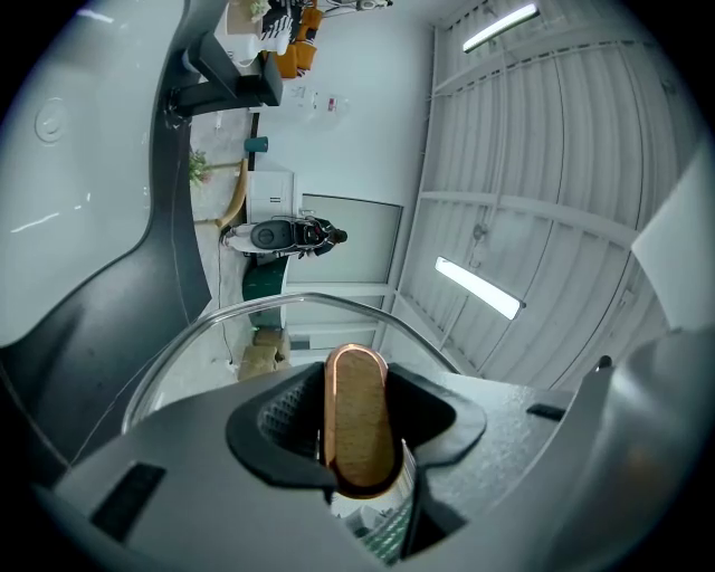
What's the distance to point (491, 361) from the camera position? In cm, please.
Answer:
153.8cm.
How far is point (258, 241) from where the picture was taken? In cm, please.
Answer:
165.7cm from the camera.
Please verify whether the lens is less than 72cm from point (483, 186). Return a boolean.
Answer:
False
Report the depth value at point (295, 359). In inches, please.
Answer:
Roughly 146.9in from the viewpoint.
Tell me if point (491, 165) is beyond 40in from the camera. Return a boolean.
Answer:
True
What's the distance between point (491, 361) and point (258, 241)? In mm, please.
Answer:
Straight line: 2962mm.
